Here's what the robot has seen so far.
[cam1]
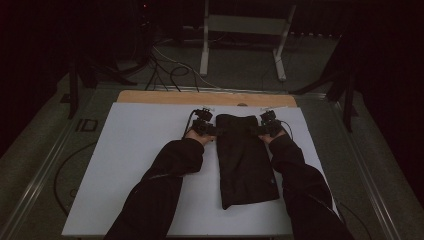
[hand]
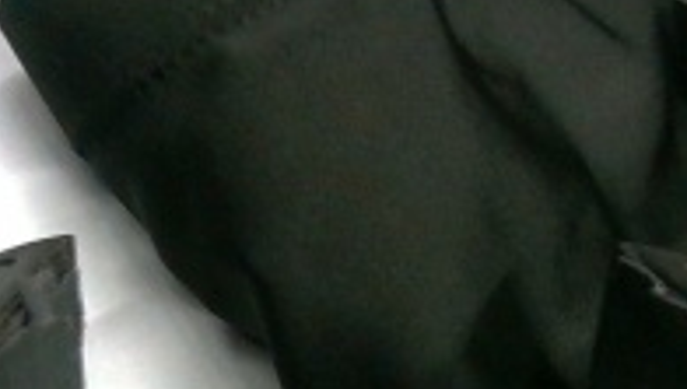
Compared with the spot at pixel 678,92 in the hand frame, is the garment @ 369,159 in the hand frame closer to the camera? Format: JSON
{"result": true}
